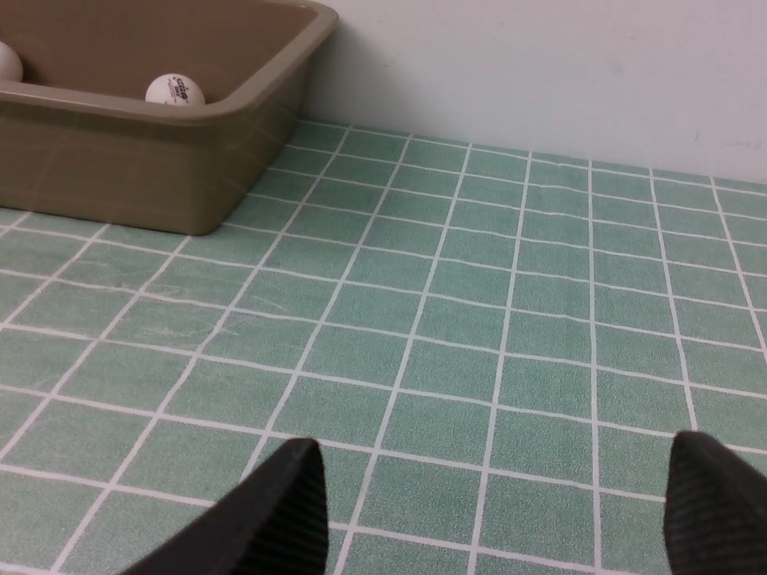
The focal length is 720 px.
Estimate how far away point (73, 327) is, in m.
0.35
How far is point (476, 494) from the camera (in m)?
0.30
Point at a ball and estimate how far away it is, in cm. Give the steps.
Pixel: (173, 90)
Edge pixels: (147, 89), (200, 89)
Apparent size = 200 - 147 = 53 px
True size: about 3.6 cm
Distance = focal length * true size / apparent size = 720 * 3.6 / 53 = 48.9 cm
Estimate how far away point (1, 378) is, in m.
0.32
